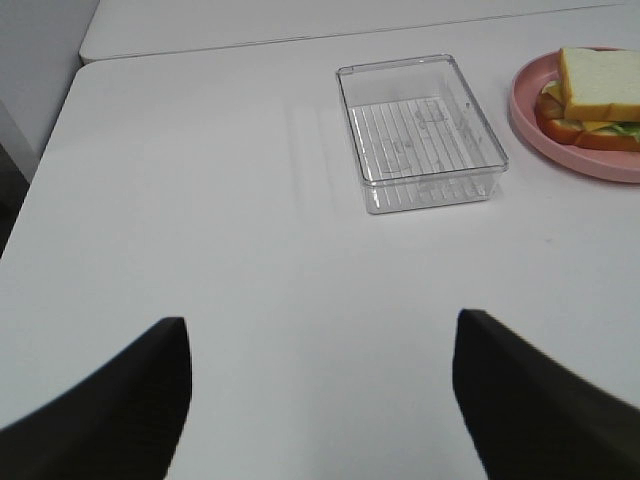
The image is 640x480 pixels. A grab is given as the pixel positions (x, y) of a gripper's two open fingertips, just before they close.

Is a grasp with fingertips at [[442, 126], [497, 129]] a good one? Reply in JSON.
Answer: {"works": true}

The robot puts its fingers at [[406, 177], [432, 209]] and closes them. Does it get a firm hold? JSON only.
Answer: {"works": false, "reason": "off_balance"}

